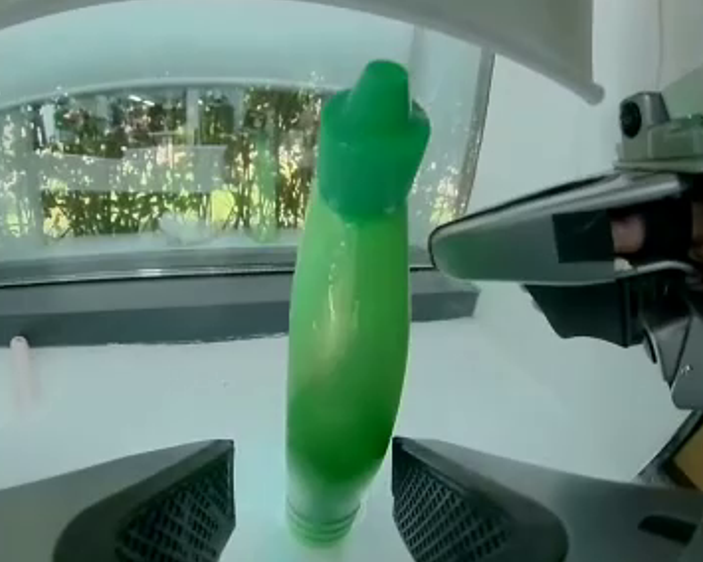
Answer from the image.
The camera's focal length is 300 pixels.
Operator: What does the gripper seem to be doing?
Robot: Reaching to grasp a bottle
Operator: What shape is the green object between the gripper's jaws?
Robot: Long, rounded bottle shape
Operator: Would you say the point at 193,517 lies more than 0.046 m from where the camera is?
Robot: Yes
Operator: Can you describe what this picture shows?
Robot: A green bottle-like object with a darker green cap stands on a white surface between two dark gripper jaws, with a window and greenery behind it and another gripper-like device on the right.
Operator: Estimate the camera's range to the spot @ 64,400. (Unit: m) Number only.
Robot: 0.216
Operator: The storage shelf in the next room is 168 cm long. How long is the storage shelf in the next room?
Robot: The storage shelf in the next room is 168 cm long.
